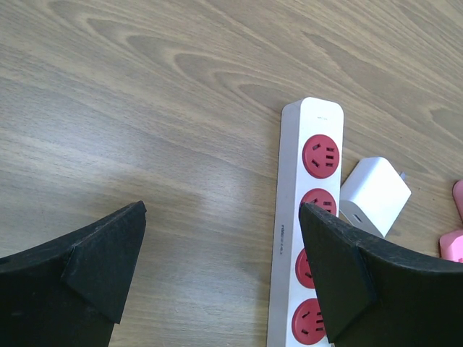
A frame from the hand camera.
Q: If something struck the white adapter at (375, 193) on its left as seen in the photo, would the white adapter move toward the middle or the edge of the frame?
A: the edge
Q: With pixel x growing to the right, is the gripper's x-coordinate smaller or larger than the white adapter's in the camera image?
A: smaller
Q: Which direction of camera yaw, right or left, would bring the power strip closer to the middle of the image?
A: right
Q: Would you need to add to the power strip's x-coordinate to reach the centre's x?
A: no
